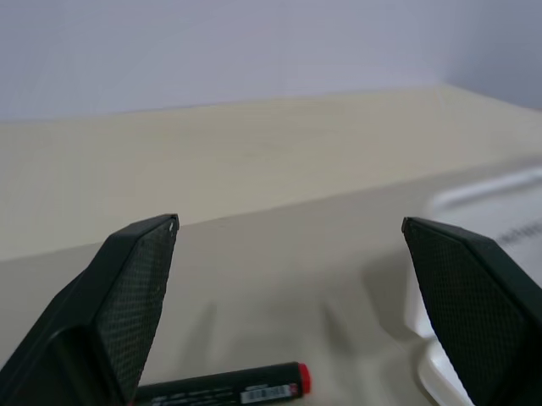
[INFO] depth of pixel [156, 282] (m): 0.08
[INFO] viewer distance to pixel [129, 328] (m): 0.07
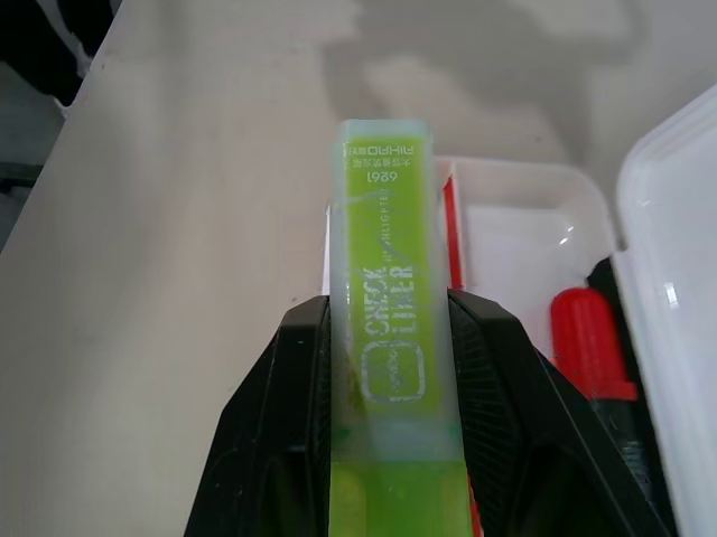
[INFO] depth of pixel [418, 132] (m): 0.11
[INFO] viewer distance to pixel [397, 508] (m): 0.08
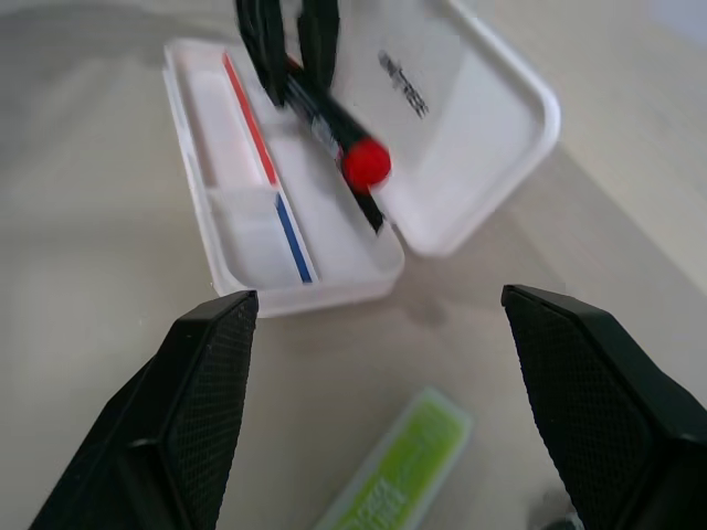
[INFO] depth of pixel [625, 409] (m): 0.06
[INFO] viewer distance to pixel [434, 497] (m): 0.16
